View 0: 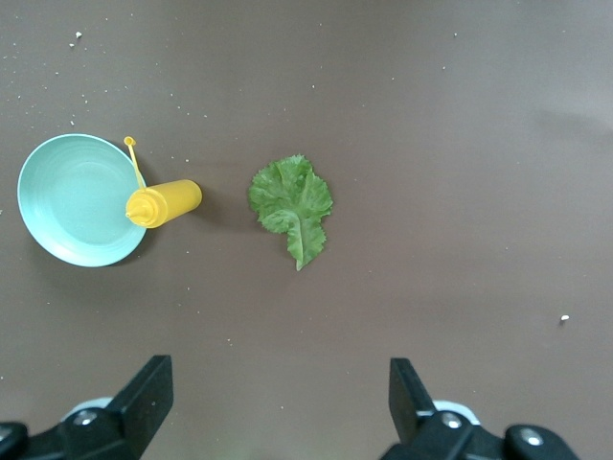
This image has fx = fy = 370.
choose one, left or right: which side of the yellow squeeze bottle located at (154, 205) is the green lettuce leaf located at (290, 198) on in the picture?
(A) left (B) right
B
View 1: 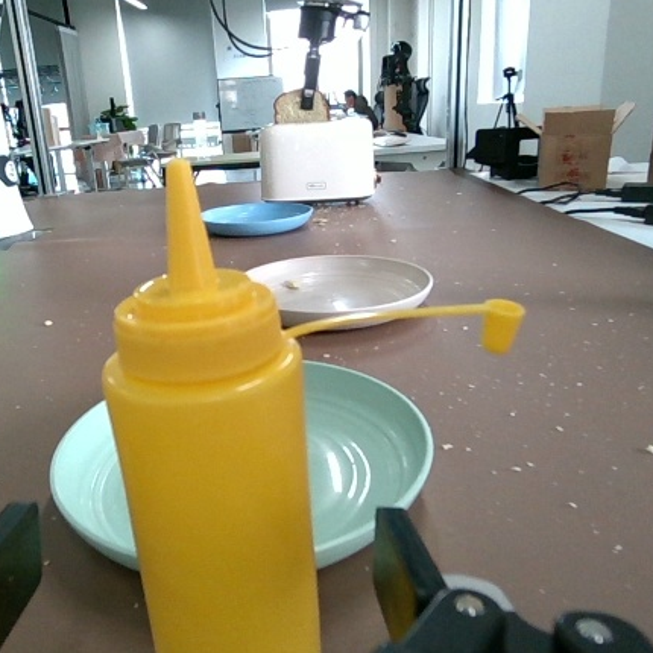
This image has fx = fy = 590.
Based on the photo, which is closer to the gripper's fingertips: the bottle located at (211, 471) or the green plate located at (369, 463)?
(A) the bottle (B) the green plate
A
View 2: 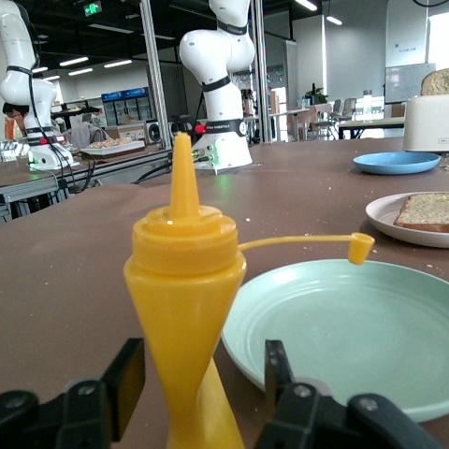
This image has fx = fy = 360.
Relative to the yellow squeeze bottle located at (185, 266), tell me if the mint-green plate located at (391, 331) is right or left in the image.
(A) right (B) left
A
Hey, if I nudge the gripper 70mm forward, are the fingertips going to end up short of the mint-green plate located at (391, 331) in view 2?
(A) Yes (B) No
A
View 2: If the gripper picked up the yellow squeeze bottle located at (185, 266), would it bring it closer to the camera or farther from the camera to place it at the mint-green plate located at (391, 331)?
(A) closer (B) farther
B
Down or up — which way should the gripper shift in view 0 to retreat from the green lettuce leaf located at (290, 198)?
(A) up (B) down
B
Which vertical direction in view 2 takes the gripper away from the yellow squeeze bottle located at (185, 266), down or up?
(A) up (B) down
B
